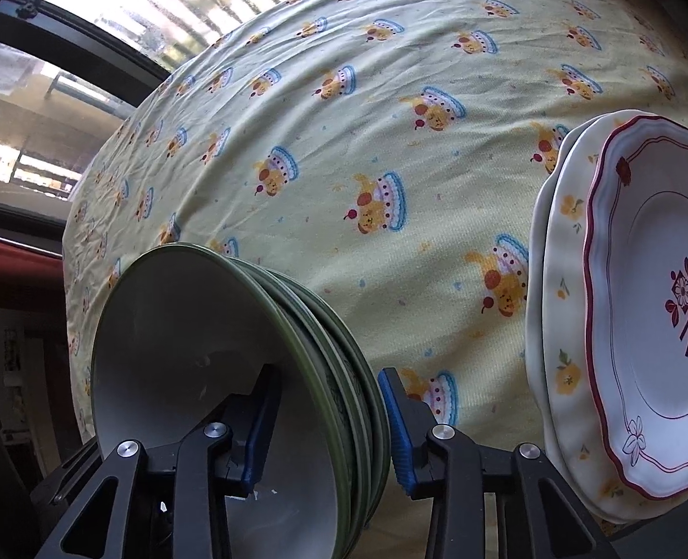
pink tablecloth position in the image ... no pink tablecloth in this image
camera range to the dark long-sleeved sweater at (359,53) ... not found
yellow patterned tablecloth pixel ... (355,139)
